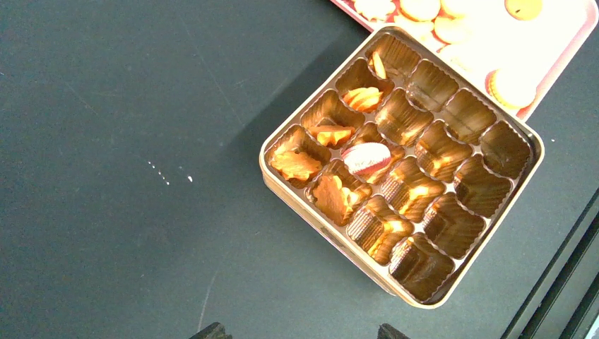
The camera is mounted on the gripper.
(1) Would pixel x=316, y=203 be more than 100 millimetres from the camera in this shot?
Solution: yes
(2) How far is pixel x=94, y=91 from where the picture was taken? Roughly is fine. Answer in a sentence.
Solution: Pixel x=94, y=91 is at a depth of 30 centimetres.
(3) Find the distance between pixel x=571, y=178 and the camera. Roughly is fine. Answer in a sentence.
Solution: Pixel x=571, y=178 sits 32 centimetres from the camera.
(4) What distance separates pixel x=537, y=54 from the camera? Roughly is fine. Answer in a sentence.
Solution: Measured from the camera, pixel x=537, y=54 is 34 centimetres away.
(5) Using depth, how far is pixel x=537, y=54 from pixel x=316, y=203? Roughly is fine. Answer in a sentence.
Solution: In the real scene, pixel x=537, y=54 and pixel x=316, y=203 are separated by 31 centimetres, point to point.
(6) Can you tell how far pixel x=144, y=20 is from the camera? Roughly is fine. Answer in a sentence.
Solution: Measured from the camera, pixel x=144, y=20 is 32 centimetres away.
